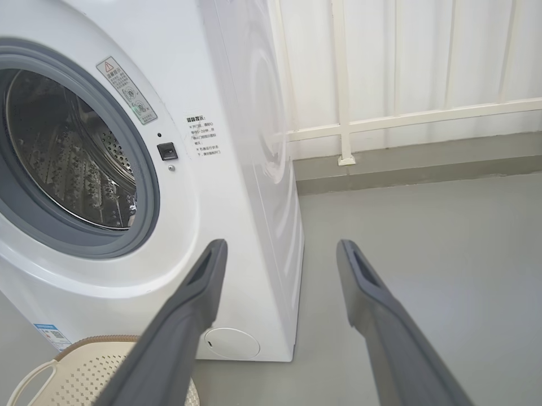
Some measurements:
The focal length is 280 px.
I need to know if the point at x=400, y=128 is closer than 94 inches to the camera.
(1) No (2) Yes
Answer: 2
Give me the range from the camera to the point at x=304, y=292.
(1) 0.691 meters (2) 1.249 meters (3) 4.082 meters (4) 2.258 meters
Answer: 1
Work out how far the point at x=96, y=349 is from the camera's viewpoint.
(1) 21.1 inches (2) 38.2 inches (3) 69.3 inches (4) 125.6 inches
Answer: 1
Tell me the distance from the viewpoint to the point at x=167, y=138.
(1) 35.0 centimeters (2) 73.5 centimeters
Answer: 1
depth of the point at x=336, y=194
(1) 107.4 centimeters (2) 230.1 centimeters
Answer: 1
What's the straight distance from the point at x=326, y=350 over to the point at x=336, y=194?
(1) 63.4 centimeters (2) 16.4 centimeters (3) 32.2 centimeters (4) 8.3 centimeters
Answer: 1
